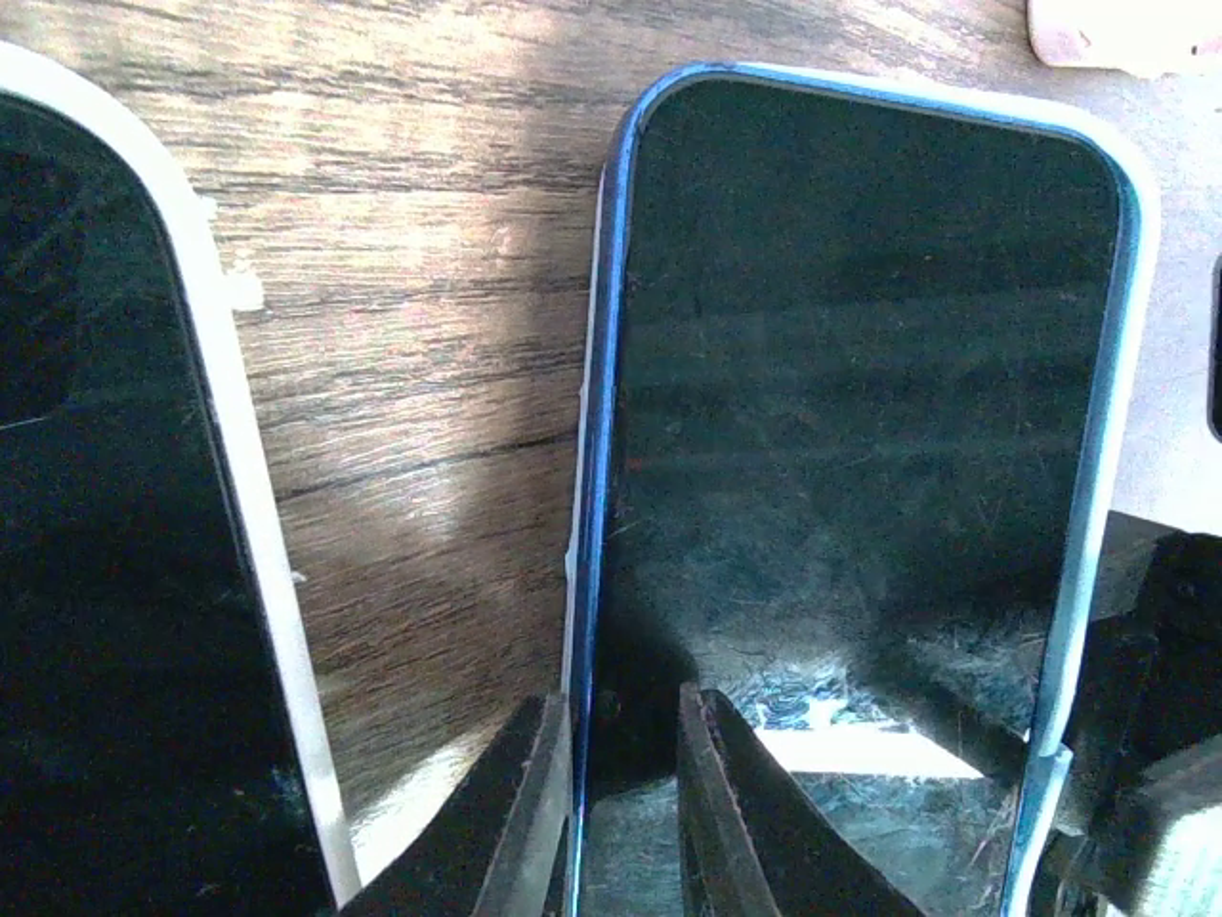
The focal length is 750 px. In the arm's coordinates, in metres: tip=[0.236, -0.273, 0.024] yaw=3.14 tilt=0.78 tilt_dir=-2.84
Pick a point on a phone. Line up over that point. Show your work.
Phone: pixel (867, 287)
Spot straight below the gripper: (598, 723)
Gap right in the image ≈ 0.036 m
Gap up in the image ≈ 0.056 m
Image right, in the arm's axes = (cos(yaw), sin(yaw)) = (cos(3.14), sin(3.14)) = (-1.000, 0.002)
Image up, in the arm's axes = (-sin(yaw), cos(yaw)) = (-0.002, -1.000)
Move = gap right × image right + gap up × image up = 0.036 × (-1.000, 0.002) + 0.056 × (-0.002, -1.000) = (-0.036, -0.056) m
Target = tip + move = (0.236, -0.273) + (-0.036, -0.056) = (0.200, -0.329) m
Distance to move = √((-0.036)² + (-0.056)²) = 0.067 m
Lined up to begin with (within 0.02 m)? 0.067 ≥ 0.02, so no
